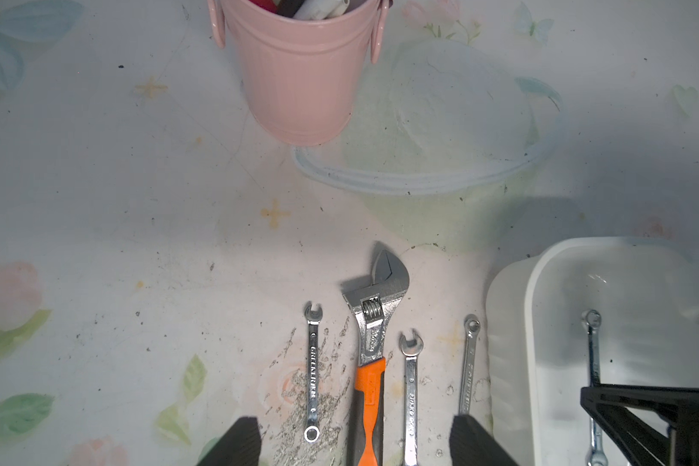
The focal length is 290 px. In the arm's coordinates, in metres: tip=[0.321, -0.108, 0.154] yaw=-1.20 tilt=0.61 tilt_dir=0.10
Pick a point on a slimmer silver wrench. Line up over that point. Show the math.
Slimmer silver wrench: pixel (313, 316)
Spot straight below the gripper: (321, 343)
Error right in the picture ≈ -0.007 m
Error up in the picture ≈ 0.021 m
Picture right, in the arm's axes = (cos(yaw), sin(yaw)) = (cos(-1.20), sin(-1.20)) = (0.362, -0.932)
Picture up, in the arm's axes = (-sin(yaw), cos(yaw)) = (0.932, 0.362)
Move = error right × picture right + error up × picture up = -0.007 × (0.362, -0.932) + 0.021 × (0.932, 0.362) = (0.017, 0.014) m
New position = tip + move = (0.321, -0.108) + (0.017, 0.014) = (0.338, -0.094) m
Distance to move = √(0.017² + 0.014²) = 0.022 m
Lined up already (within 0.02 m)? 0.022 ≥ 0.02, so no
